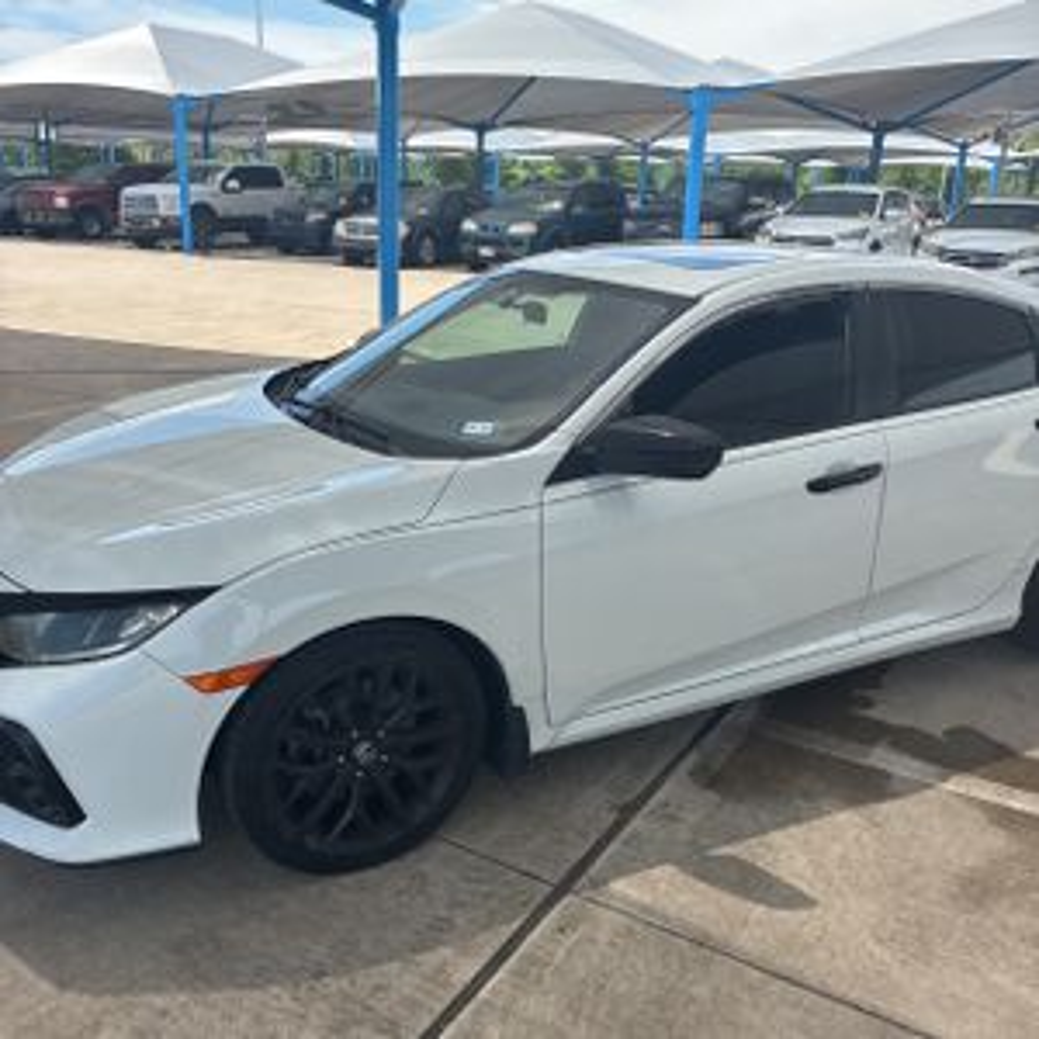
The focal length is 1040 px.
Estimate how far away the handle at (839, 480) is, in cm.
292.8
